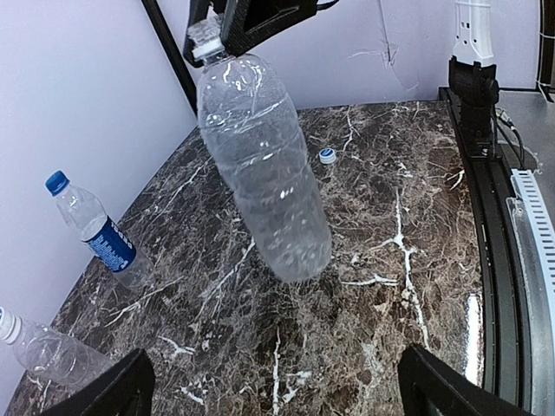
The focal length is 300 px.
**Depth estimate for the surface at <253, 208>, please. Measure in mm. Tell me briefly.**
The estimated depth of the surface at <253, 208> from the camera is 214mm.

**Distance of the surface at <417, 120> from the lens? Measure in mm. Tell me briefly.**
Looking through the camera, the surface at <417, 120> is about 559mm away.

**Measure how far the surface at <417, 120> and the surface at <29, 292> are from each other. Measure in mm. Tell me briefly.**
The straight-line distance between the surface at <417, 120> and the surface at <29, 292> is 882mm.

